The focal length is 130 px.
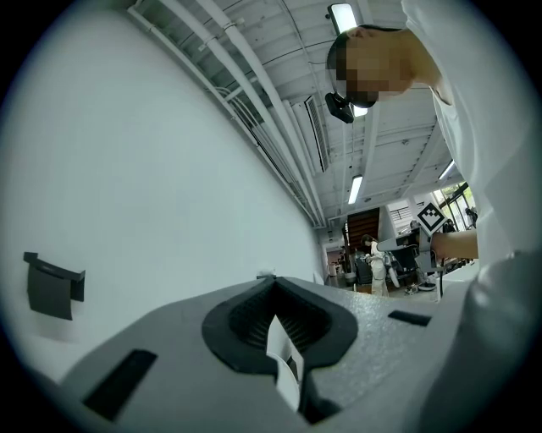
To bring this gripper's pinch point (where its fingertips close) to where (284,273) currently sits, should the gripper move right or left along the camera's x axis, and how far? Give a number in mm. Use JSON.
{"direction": "right", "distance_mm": 148}

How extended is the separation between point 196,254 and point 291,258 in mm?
1492

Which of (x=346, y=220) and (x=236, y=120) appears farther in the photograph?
(x=346, y=220)

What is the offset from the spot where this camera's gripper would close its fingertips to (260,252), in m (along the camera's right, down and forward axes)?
(-0.104, 0.276, 1.002)

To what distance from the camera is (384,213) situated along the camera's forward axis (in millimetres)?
3626

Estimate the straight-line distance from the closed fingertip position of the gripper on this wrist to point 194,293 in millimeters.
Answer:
615

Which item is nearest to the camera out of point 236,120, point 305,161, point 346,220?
point 236,120

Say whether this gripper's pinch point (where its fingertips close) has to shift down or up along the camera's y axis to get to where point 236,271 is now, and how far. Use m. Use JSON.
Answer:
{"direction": "down", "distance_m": 0.320}

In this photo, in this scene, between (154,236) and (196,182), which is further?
(196,182)

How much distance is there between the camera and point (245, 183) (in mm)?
1159

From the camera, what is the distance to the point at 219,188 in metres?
0.839

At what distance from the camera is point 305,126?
1358 millimetres

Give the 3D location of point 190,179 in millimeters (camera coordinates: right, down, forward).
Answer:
(-446, -201, 631)

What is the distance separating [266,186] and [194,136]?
1.035 m

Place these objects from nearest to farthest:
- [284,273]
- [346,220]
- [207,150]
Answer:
[207,150]
[284,273]
[346,220]

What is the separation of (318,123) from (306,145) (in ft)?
1.113

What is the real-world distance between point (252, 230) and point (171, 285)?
0.744 m

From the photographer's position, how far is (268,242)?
1.294m

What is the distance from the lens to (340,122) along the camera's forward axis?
148.3cm

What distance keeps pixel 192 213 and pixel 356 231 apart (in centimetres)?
541.5

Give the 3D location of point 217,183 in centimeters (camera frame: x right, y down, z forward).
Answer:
(-36.9, -21.8, 82.3)

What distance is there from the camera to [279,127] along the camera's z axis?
131.6 cm

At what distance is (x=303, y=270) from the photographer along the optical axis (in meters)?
2.243

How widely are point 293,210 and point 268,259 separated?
155.8 cm

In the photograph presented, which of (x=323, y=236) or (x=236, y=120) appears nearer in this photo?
(x=236, y=120)

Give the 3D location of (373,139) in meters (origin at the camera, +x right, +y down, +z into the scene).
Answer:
(1.571, -1.185, 1.482)

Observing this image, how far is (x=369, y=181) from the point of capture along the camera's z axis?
274.5cm
